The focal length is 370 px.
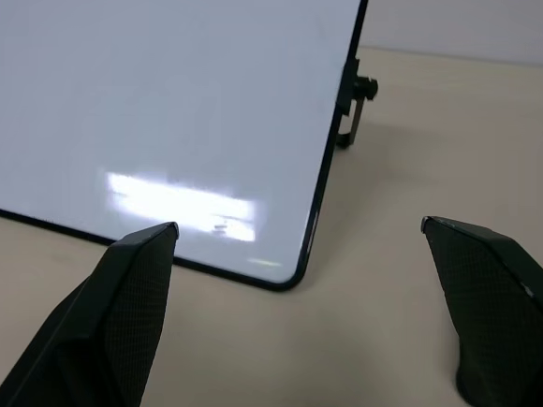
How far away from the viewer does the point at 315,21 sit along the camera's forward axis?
234 mm

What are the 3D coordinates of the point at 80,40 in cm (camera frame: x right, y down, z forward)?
(-13.5, -11.5, 25.4)

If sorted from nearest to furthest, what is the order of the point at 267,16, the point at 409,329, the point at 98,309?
the point at 98,309 < the point at 409,329 < the point at 267,16

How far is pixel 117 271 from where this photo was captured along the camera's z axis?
6.9cm

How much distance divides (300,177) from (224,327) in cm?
9.0

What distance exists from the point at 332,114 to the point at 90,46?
0.576 feet

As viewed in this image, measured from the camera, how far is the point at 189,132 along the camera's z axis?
0.224 m

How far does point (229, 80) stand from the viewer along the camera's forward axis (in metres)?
0.230

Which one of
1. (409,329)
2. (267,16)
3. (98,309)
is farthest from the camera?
(267,16)

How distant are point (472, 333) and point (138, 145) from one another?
20.3 cm

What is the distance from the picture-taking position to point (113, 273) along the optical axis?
69 millimetres

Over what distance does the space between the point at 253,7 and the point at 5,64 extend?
18.3 centimetres

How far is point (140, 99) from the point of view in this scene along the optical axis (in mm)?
235

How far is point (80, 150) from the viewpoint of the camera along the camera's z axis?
0.231m

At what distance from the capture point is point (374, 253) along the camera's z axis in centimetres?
22.8

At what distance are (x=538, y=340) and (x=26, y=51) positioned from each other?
0.324m

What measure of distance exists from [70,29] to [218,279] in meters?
0.210

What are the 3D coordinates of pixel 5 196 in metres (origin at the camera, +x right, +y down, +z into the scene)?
(-0.169, -0.004, 0.229)

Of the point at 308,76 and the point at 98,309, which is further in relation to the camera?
the point at 308,76

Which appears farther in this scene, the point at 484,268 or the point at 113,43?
the point at 113,43

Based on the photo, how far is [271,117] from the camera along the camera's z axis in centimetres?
22.1

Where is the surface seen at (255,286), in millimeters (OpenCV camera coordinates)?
(-9, 45, 200)

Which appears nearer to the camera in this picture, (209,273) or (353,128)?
(209,273)
